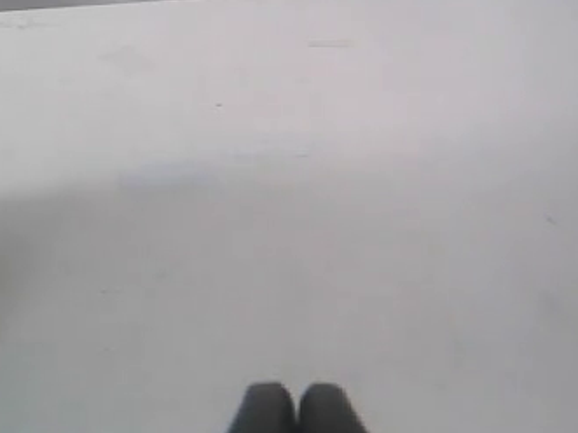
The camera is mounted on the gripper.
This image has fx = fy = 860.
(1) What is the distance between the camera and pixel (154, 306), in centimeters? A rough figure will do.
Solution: 39 centimeters.
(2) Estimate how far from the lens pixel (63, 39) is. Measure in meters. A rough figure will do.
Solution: The depth is 0.65 meters.
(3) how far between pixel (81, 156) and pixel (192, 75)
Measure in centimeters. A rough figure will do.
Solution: Roughly 12 centimeters.
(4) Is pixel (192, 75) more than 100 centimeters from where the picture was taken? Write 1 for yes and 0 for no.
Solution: 0
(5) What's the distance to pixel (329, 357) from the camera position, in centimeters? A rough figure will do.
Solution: Estimated at 36 centimeters.
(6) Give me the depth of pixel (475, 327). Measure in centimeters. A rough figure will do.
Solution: Around 37 centimeters.
